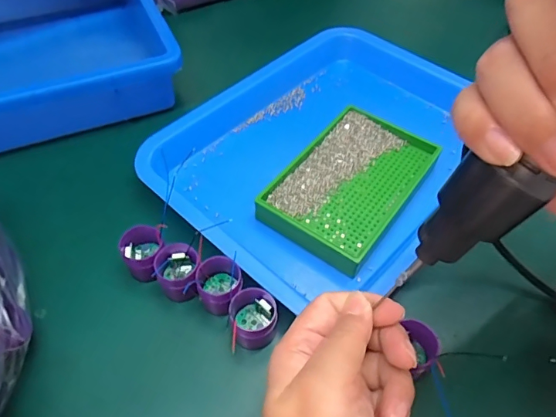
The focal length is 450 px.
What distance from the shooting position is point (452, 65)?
0.661 m

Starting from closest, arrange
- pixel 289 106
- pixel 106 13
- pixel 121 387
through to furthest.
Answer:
pixel 121 387, pixel 289 106, pixel 106 13

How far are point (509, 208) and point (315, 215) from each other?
0.180 meters

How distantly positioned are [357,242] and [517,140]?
0.606 ft

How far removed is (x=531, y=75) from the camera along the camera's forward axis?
141 millimetres

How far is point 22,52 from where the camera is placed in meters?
0.487

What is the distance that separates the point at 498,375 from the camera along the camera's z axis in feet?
0.965

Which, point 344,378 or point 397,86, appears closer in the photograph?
point 344,378

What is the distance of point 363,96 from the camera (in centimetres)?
45.2

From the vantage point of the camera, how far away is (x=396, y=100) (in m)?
0.449

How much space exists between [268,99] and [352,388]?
312 mm

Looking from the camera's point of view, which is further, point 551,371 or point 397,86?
point 397,86

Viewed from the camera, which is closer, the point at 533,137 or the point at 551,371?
the point at 533,137

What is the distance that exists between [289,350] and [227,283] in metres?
0.106

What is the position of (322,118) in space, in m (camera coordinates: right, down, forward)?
(0.043, -0.086, 0.433)

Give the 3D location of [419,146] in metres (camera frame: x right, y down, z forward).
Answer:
(0.119, -0.052, 0.382)

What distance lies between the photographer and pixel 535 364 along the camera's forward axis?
0.968ft

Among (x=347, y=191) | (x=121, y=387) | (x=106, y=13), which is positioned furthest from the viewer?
(x=106, y=13)

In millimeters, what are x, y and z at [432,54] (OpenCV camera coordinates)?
(228, -227, 667)

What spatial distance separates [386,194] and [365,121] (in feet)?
0.252

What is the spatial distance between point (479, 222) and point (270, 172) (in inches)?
9.23

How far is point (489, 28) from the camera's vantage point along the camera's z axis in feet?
1.995

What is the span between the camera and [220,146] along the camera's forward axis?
0.402 meters
